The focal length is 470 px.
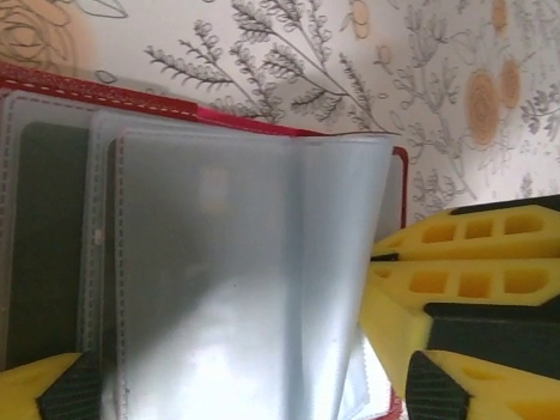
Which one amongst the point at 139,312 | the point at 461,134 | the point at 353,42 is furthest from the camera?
the point at 461,134

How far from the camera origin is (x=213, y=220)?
0.114m

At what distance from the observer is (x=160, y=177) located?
0.338 feet

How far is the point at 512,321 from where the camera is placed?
11.0cm

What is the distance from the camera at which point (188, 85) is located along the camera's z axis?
0.386 ft

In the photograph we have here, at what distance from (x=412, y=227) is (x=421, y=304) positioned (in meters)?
0.040

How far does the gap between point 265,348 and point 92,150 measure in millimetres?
70

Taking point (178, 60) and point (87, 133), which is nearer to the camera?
point (87, 133)

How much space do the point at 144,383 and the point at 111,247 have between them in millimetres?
32

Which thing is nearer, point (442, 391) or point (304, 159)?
point (442, 391)

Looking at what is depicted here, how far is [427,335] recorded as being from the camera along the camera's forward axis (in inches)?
4.78

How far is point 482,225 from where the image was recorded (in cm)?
14.9

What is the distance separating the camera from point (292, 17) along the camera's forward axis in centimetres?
14.4

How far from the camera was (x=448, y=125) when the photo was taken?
218mm

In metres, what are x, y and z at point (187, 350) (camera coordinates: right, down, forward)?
(-0.022, 0.033, 0.110)

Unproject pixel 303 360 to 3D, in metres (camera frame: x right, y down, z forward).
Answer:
(0.007, 0.044, 0.137)

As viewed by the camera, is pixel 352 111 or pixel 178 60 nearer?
pixel 178 60

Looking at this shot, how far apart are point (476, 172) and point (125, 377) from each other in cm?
20.3

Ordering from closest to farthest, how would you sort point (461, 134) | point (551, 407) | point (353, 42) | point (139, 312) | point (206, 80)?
point (551, 407), point (139, 312), point (206, 80), point (353, 42), point (461, 134)

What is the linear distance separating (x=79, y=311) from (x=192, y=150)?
43mm

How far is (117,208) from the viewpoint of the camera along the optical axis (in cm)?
9.6

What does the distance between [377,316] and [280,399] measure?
0.120 feet

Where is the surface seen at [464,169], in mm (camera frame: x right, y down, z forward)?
(89, -20, 232)
